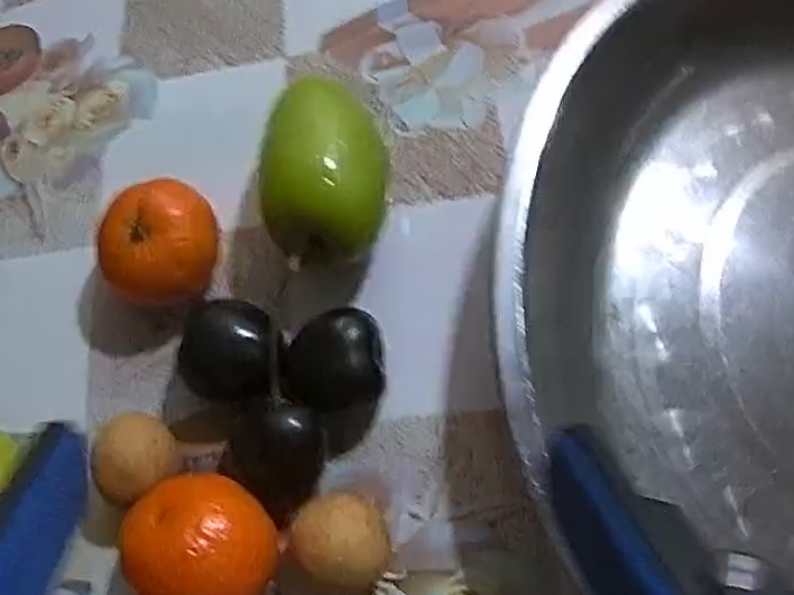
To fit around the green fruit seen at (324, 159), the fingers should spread 3.4cm.
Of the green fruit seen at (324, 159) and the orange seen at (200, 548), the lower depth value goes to the orange.
